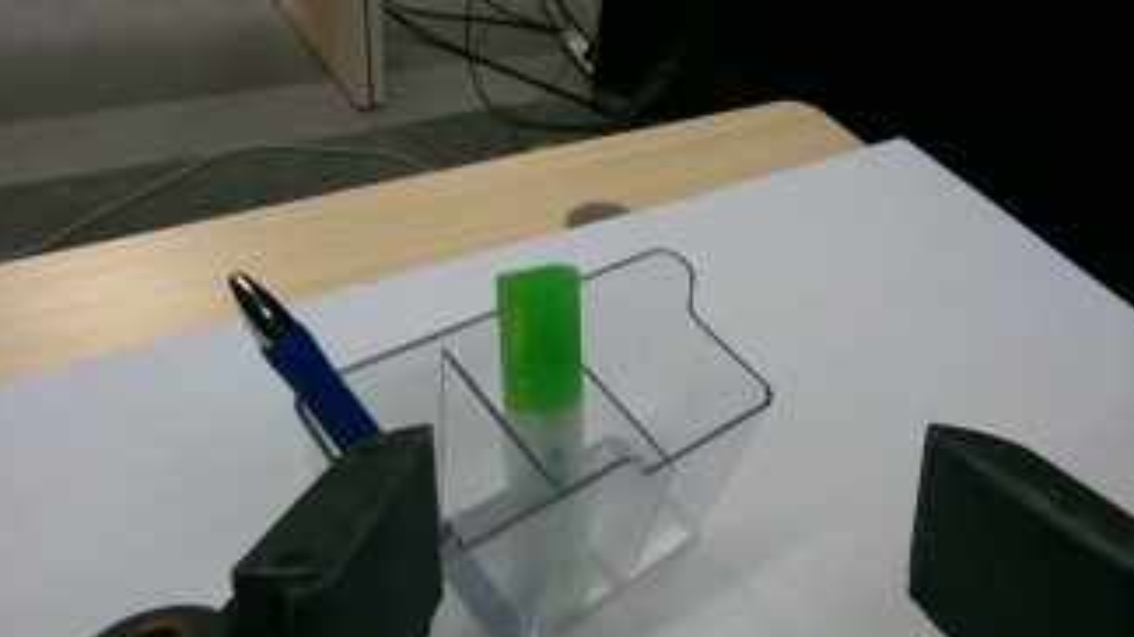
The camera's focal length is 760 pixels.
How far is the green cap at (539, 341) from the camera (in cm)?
21.6
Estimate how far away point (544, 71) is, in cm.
187.6
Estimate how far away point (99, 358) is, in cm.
30.6
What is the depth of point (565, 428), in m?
0.229
